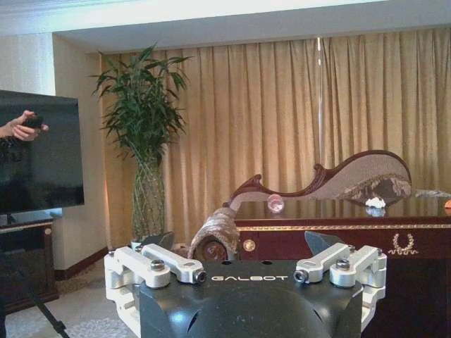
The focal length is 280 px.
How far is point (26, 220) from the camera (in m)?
2.229
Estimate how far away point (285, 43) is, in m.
3.060
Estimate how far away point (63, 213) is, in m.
2.566
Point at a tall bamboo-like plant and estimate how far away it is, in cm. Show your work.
Location: (144, 120)
Edge pixels: (132, 226), (141, 52)
Apparent size = √((141 - 132)² + (226 - 52)²) = 174 px
True size ≈ 153.1 cm
Depth = focal length × true size / apparent size = 280 × 153.1 / 174 = 246.4 cm
